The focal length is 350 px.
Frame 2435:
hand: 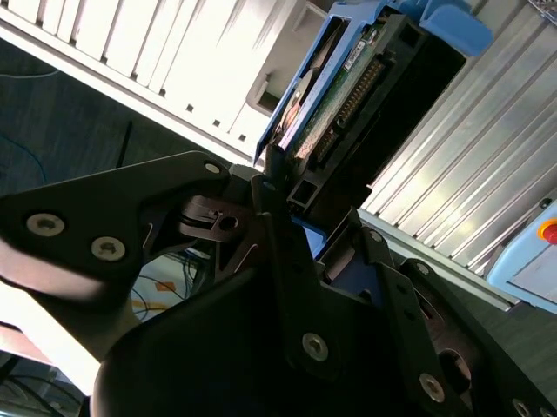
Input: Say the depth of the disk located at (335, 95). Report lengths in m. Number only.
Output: 0.136
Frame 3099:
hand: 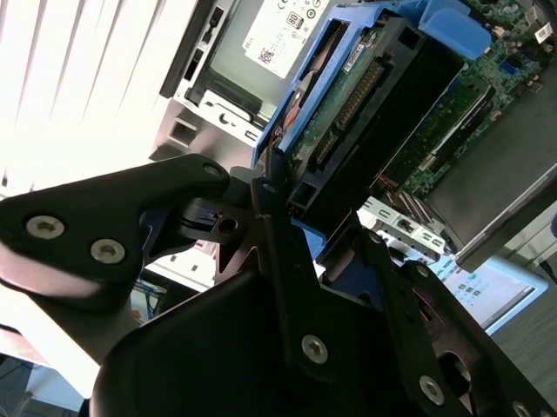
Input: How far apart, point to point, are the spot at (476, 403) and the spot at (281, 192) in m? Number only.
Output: 0.082
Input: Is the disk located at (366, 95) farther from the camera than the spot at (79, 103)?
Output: No
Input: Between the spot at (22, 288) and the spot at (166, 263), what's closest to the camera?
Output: spot at (22, 288)
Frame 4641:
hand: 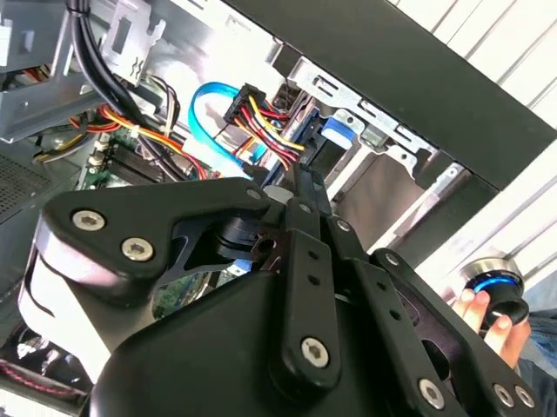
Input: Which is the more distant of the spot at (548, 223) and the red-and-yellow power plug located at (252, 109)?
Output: spot at (548, 223)
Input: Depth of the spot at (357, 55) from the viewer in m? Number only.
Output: 0.149
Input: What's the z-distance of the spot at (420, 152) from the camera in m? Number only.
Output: 0.180
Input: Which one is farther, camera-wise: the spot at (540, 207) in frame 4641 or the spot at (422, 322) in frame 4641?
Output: spot at (540, 207) in frame 4641
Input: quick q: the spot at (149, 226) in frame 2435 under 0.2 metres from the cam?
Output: Yes
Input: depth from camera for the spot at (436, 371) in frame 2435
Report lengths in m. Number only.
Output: 0.076
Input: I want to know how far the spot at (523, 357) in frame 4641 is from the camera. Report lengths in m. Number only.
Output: 0.741
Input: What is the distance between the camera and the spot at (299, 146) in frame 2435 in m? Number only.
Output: 0.152
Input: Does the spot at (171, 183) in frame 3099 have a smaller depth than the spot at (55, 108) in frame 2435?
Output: Yes
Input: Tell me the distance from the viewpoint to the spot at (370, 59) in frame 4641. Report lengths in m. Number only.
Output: 0.149
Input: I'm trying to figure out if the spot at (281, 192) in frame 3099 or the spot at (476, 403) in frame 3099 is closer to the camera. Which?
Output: spot at (476, 403) in frame 3099
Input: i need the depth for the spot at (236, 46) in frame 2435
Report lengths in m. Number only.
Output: 0.420
